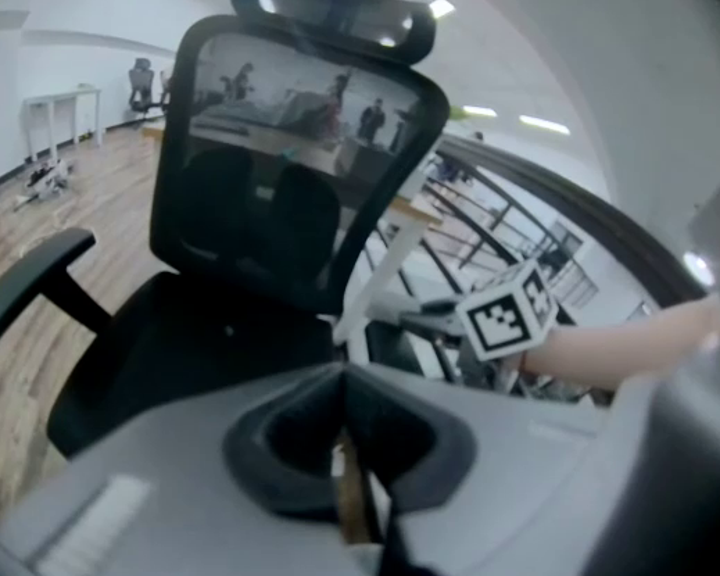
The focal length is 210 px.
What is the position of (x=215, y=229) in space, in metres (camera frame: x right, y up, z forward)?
(-0.273, 0.106, 0.330)

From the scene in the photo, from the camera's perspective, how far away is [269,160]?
0.29 metres

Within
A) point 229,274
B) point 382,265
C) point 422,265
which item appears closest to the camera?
point 229,274

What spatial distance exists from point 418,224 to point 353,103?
0.36 meters

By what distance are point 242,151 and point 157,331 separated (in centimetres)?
37.7

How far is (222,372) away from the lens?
329 millimetres

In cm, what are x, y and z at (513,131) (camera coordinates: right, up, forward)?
(392.2, 370.2, 369.2)

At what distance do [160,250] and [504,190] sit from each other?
232.3 centimetres

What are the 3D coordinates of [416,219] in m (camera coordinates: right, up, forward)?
(0.160, 0.186, 0.552)

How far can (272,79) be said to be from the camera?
0.23 m

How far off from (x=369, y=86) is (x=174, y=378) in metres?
0.61

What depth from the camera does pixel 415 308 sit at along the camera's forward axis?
319 mm

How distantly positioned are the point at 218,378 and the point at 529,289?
46.8 cm

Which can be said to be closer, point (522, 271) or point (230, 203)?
point (522, 271)

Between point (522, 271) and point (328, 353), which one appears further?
point (328, 353)

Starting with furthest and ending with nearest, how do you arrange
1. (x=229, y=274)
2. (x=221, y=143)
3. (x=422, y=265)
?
(x=422, y=265) → (x=229, y=274) → (x=221, y=143)

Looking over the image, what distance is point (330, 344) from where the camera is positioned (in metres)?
0.49

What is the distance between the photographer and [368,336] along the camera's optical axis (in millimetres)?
320

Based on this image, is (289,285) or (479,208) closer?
(289,285)

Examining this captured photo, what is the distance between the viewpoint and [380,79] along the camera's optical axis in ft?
0.84

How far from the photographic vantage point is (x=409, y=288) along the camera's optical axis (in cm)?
85.3

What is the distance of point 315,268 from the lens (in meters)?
0.41

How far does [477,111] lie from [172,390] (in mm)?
6648
